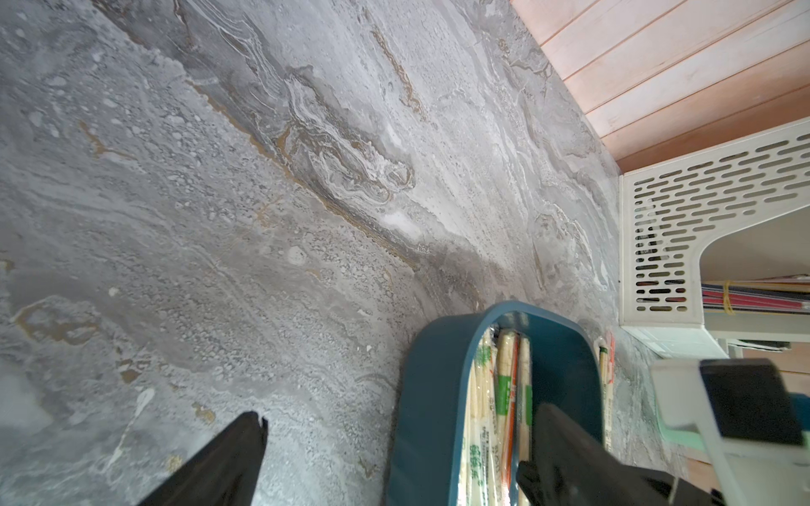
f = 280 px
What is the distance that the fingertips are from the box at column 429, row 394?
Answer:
6.3cm
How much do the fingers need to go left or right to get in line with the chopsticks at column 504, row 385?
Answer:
8.1cm to the right
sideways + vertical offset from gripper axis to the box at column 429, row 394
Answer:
1.7cm to the right / 4.3cm down
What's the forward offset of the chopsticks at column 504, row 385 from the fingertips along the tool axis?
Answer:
8.9cm
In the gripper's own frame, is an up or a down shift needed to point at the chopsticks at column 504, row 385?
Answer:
down
